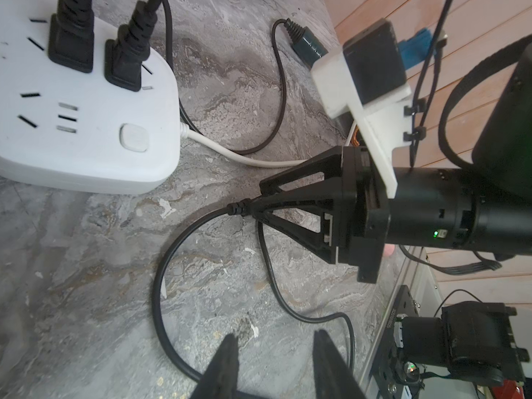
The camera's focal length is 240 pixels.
Does a move to the right take the gripper away from the white square power strip near x=58, y=129?
Yes.
Relative to the photo, should the white square power strip near x=58, y=129 be pushed down or up so it arrives at the black plug near x=70, y=45?
Up.
jaws right of the black plug near x=70, y=45?
Yes.
moving the gripper 2.8 centimetres forward: do the fingertips end up past the white square power strip near x=58, y=129?
No.
